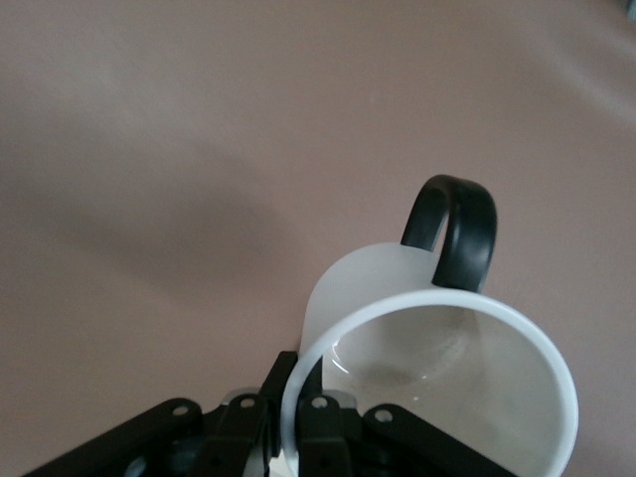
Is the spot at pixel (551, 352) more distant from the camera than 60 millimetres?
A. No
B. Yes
B
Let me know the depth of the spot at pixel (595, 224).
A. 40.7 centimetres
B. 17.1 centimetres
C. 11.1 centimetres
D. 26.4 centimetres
A
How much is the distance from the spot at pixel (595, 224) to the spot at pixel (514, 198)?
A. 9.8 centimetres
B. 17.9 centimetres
A
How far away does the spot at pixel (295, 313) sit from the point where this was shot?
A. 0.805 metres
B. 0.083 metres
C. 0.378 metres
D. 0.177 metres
C
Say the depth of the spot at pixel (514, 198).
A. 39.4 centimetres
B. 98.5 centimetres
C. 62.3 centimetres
A
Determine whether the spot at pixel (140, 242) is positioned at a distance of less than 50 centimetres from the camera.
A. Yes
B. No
A
